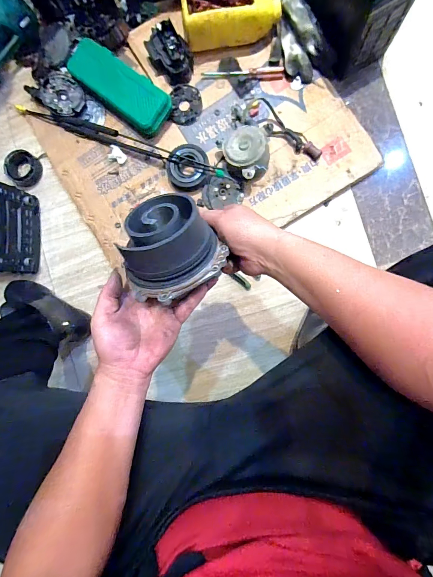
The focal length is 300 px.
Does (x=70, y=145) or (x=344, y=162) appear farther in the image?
(x=70, y=145)

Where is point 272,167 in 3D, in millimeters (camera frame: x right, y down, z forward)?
(140, -299, 734)

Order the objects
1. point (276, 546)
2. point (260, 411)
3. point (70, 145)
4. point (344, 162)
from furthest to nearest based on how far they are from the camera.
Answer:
point (70, 145)
point (344, 162)
point (260, 411)
point (276, 546)

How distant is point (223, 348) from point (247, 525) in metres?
0.461

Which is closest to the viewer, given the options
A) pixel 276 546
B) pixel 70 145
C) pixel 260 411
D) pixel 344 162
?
pixel 276 546

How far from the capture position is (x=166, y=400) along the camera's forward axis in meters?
0.739

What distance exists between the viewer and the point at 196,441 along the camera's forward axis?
1.174ft

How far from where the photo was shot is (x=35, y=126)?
0.827m

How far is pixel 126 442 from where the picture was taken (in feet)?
1.068

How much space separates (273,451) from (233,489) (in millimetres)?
61

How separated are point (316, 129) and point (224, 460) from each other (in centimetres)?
74.1

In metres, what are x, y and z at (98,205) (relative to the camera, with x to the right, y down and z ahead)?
(-0.315, -0.222, 0.791)

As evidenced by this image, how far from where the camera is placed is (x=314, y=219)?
2.379ft

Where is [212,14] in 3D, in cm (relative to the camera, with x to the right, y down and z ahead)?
(-0.9, -62.1, 67.2)

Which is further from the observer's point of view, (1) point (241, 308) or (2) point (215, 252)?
(1) point (241, 308)

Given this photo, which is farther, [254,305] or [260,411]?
[254,305]

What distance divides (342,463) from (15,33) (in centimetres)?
119.6

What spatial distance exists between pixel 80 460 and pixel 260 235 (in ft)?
0.974

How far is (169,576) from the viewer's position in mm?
292

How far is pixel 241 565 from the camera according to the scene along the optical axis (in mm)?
266

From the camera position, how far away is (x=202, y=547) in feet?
0.979

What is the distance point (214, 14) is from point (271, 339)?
30.09 inches

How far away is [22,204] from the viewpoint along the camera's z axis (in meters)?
0.754
